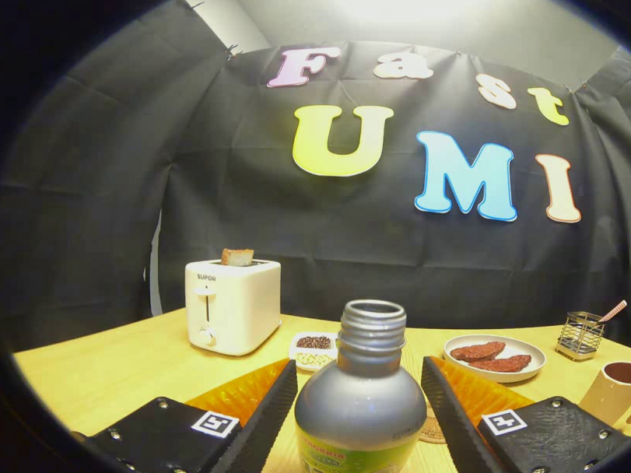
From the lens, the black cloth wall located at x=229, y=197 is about 74 cm away.
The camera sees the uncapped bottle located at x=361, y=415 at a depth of 8 cm.
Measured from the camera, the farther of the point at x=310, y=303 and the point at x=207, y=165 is the point at x=207, y=165.
